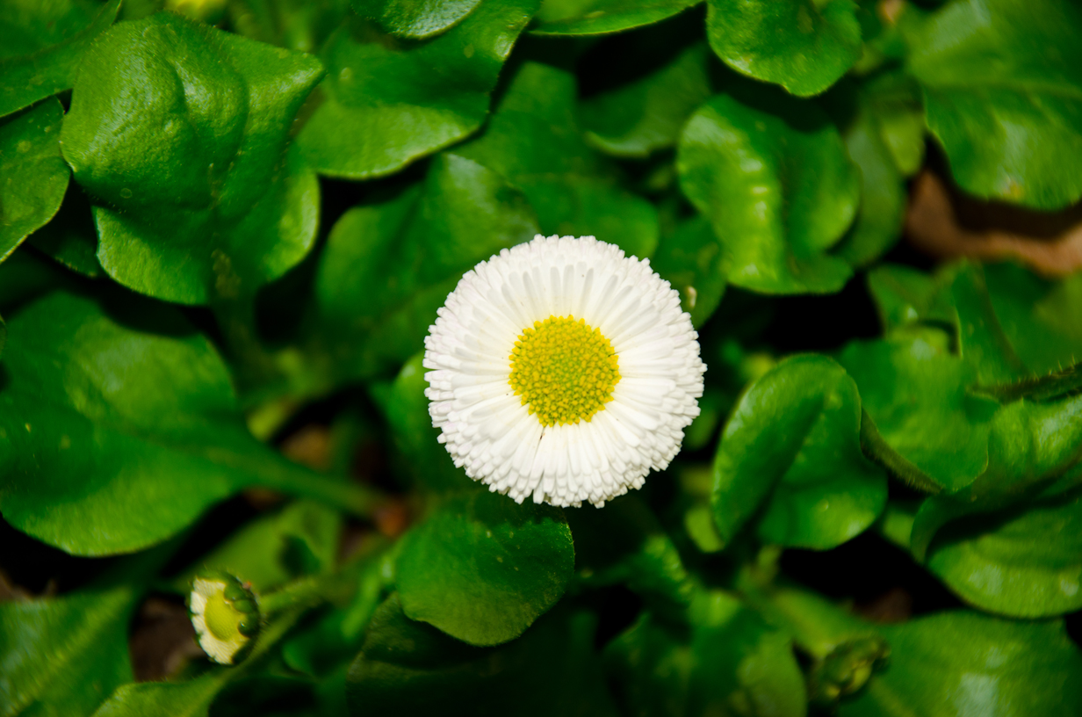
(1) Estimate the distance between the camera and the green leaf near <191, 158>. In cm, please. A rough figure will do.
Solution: The z-distance from the camera to the green leaf near <191, 158> is 15cm.
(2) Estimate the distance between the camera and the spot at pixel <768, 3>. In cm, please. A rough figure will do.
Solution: The z-distance from the camera to the spot at pixel <768, 3> is 15cm.
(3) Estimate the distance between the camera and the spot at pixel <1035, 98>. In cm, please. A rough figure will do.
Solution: The z-distance from the camera to the spot at pixel <1035, 98> is 17cm.
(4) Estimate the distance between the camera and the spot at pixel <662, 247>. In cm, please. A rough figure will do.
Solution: The z-distance from the camera to the spot at pixel <662, 247> is 16cm.
